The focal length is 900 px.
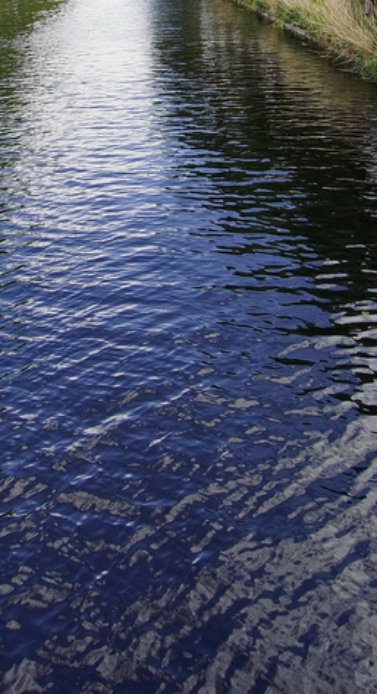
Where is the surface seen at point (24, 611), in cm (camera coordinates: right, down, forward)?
(-98, 156, 533)

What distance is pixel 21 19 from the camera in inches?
1520

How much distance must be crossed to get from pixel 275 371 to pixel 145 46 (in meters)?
24.2

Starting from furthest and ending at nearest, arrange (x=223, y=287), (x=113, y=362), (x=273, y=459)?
1. (x=223, y=287)
2. (x=113, y=362)
3. (x=273, y=459)

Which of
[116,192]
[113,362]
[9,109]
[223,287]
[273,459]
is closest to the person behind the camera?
[273,459]

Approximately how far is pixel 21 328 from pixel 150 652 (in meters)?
4.70

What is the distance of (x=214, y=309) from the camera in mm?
9567

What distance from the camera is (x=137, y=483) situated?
651 centimetres

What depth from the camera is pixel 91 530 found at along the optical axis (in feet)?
19.8

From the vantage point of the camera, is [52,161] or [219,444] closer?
[219,444]

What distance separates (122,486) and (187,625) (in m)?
1.47

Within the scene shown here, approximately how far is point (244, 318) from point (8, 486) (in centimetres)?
365

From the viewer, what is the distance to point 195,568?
18.6 feet

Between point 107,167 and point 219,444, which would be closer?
point 219,444

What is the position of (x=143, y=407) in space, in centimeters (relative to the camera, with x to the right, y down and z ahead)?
(-39, 51, 756)

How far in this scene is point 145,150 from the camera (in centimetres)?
1662

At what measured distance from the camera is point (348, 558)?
5734mm

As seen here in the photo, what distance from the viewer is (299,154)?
51.1 feet

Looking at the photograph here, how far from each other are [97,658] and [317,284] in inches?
235

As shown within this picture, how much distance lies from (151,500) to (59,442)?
3.50ft

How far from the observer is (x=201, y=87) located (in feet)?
72.3

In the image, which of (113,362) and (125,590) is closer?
(125,590)

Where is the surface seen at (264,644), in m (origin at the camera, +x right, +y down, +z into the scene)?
(0.41, 1.64, 5.09)
